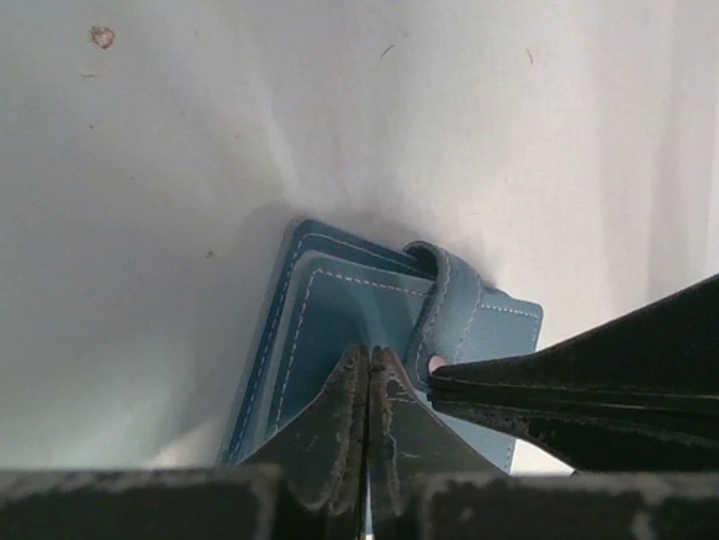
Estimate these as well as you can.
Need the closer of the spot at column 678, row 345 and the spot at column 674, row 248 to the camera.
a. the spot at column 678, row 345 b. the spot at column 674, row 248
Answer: a
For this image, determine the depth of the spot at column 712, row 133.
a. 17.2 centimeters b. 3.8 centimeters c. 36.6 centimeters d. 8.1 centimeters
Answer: c
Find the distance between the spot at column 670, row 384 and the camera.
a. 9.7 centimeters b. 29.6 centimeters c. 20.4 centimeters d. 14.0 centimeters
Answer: a
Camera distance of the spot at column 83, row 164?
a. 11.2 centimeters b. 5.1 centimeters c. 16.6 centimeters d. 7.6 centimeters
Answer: a
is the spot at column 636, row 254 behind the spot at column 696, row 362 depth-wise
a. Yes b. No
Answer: a
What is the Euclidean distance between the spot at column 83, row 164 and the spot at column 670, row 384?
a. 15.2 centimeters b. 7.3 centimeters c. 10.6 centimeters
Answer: c
